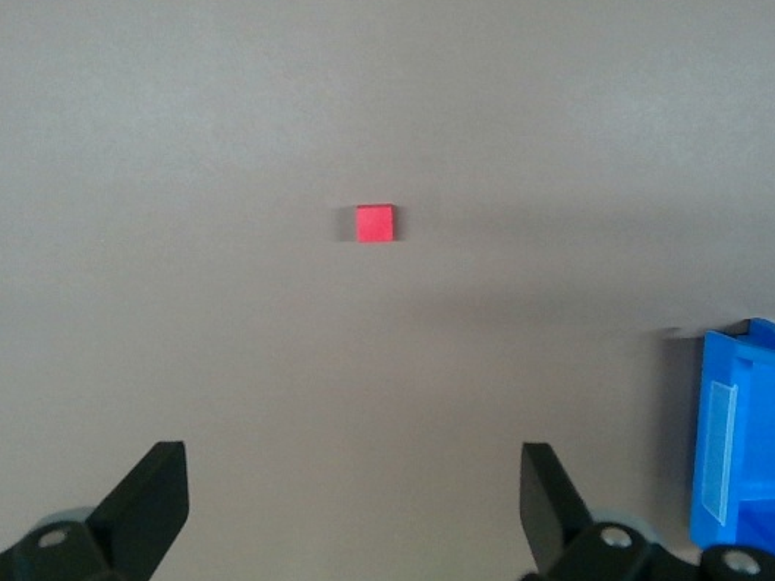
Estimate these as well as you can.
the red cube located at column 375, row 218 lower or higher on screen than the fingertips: Higher.
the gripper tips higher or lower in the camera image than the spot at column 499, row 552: Higher.
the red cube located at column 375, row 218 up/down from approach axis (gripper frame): 7.3 cm up.
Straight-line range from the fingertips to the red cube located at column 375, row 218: 41.3 cm.
